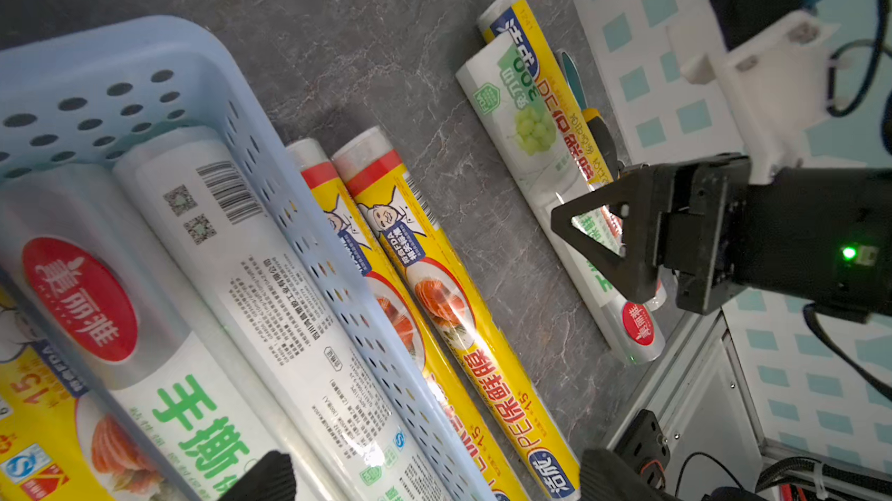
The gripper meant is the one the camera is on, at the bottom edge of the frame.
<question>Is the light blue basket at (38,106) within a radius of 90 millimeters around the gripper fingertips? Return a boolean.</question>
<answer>false</answer>
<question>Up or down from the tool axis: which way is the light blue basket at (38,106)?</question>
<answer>up</answer>
